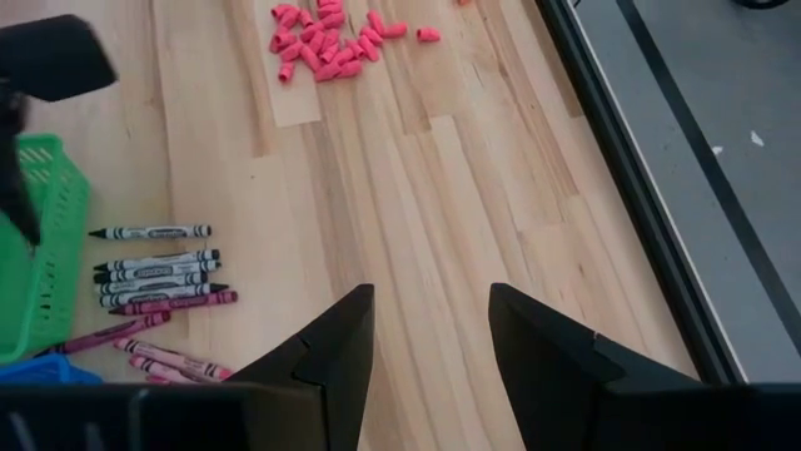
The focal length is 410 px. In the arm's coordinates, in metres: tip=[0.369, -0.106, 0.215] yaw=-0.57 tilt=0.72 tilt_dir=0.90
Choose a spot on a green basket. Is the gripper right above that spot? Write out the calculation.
Green basket: pixel (38, 281)
Spot straight below the gripper: (386, 351)
Offset right in the picture ≈ -0.224 m
Offset up in the picture ≈ 0.037 m
Picture right, in the arm's axes = (cos(yaw), sin(yaw)) = (cos(-0.57), sin(-0.57)) = (0.842, -0.540)
Picture up, in the arm's axes = (-sin(yaw), cos(yaw)) = (0.540, 0.842)
Move = offset right × picture right + offset up × picture up = -0.224 × (0.842, -0.540) + 0.037 × (0.540, 0.842) = (-0.169, 0.152) m
New position = tip + move = (0.369, -0.106) + (-0.169, 0.152) = (0.200, 0.046) m
Length of the move = √((-0.169)² + 0.152²) = 0.227 m
Lined up (within 0.02 m)? 0.227 ≥ 0.02, so no
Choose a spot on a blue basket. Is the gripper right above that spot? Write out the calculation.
Blue basket: pixel (43, 370)
Spot straight below the gripper: (386, 351)
Offset right in the picture ≈ -0.211 m
Offset up in the picture ≈ -0.015 m
Picture right, in the arm's axes = (cos(yaw), sin(yaw)) = (cos(-0.57), sin(-0.57)) = (0.842, -0.540)
Picture up, in the arm's axes = (-sin(yaw), cos(yaw)) = (0.540, 0.842)
Move = offset right × picture right + offset up × picture up = -0.211 × (0.842, -0.540) + (-0.015) × (0.540, 0.842) = (-0.186, 0.101) m
New position = tip + move = (0.369, -0.106) + (-0.186, 0.101) = (0.183, -0.005) m
Length of the move = √((-0.186)² + 0.101²) = 0.212 m
Lined up (within 0.02 m)? 0.212 ≥ 0.02, so no
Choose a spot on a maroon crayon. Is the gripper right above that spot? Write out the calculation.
Maroon crayon: pixel (220, 298)
Spot straight below the gripper: (386, 351)
Offset right in the picture ≈ -0.127 m
Offset up in the picture ≈ 0.037 m
Picture right, in the arm's axes = (cos(yaw), sin(yaw)) = (cos(-0.57), sin(-0.57)) = (0.842, -0.540)
Picture up, in the arm's axes = (-sin(yaw), cos(yaw)) = (0.540, 0.842)
Move = offset right × picture right + offset up × picture up = -0.127 × (0.842, -0.540) + 0.037 × (0.540, 0.842) = (-0.087, 0.100) m
New position = tip + move = (0.369, -0.106) + (-0.087, 0.100) = (0.282, -0.006) m
Length of the move = √((-0.087)² + 0.100²) = 0.133 m
Lined up (within 0.02 m)? 0.133 ≥ 0.02, so no
